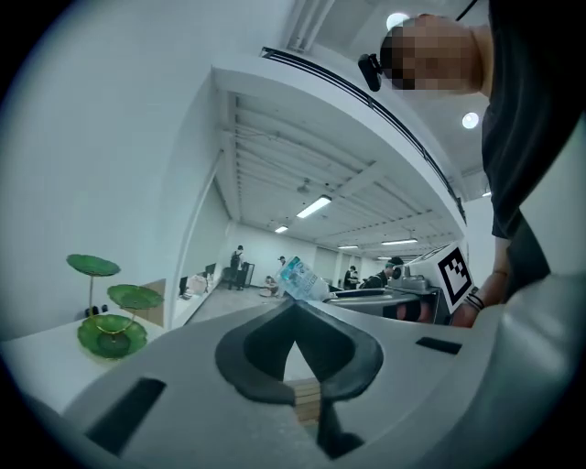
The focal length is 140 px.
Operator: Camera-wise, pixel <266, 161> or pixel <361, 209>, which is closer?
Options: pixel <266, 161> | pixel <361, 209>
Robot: pixel <266, 161>
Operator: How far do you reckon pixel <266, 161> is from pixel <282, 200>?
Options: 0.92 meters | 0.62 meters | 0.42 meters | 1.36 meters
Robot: 1.36 meters
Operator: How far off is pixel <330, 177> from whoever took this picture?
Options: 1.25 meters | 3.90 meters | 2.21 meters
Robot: 2.21 meters
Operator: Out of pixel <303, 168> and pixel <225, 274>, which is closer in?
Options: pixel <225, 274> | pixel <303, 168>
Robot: pixel <303, 168>
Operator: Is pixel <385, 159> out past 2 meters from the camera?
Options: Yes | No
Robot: No
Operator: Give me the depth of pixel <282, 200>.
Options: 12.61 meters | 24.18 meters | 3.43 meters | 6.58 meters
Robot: 3.43 meters
